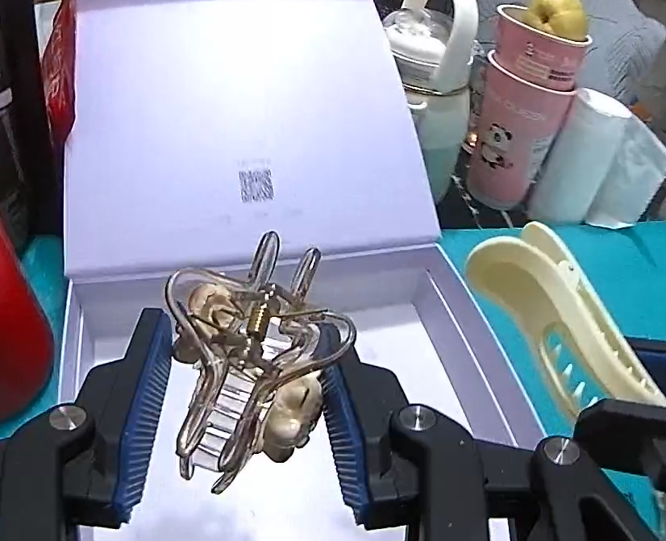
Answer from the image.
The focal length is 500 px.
[request] Looking at this photo, would you say point (166, 260) is nearer to the camera than point (246, 340)? Reply YES or NO.
[reply] NO
[request] Estimate the distance between the camera and point (199, 208). (Unit: mm) Leave out the unit.
[reply] 266
[request] Please tell me the depth of point (181, 129) as seen from the camera. (Unit: mm) Leave out the unit.
[reply] 272
[request] Of point (226, 186) and point (234, 335), which lies nearer to the camera?
[reply] point (234, 335)
